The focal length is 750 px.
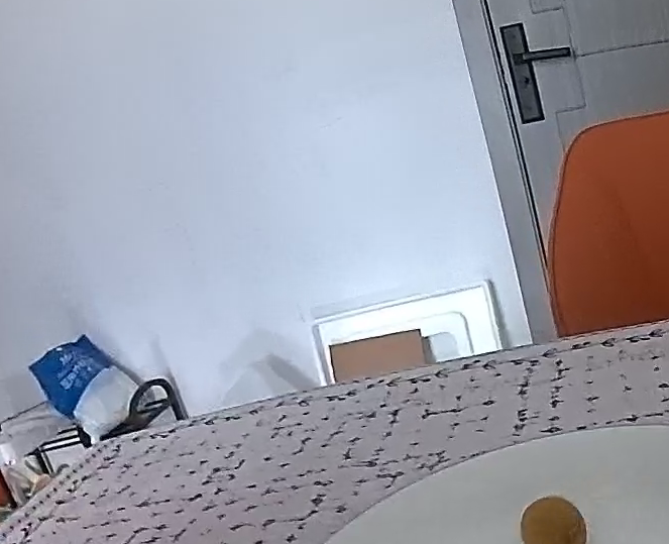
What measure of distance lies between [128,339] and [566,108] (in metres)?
1.337

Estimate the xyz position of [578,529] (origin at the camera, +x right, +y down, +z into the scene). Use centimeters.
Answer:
(9.2, 9.7, 26.4)

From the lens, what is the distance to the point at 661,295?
2.350 ft

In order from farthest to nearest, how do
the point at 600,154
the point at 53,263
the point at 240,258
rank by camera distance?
the point at 53,263 > the point at 240,258 > the point at 600,154

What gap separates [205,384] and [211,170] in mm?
589

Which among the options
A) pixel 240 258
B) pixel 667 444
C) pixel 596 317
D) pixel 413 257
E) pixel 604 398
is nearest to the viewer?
pixel 667 444

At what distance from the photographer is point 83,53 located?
1.980 meters

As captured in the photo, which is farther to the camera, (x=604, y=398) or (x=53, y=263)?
(x=53, y=263)

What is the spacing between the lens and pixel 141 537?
437 millimetres

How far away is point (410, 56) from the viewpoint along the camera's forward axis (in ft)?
5.689

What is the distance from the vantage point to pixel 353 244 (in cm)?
187.3

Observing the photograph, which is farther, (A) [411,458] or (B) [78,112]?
(B) [78,112]

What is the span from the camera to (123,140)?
6.561ft

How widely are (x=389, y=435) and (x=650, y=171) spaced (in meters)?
0.471

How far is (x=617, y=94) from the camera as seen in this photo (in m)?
1.603

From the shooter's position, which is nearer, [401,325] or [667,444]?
[667,444]

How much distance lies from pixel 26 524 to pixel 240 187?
4.761 feet

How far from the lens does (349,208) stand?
1858 mm

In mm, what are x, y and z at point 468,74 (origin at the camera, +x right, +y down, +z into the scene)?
(291, -466, 1700)

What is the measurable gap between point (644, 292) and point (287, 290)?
1311 millimetres

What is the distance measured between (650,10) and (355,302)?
1.001 m

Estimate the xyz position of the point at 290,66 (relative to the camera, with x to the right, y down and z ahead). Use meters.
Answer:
(-0.126, -0.509, 1.825)

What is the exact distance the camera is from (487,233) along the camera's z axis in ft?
5.776
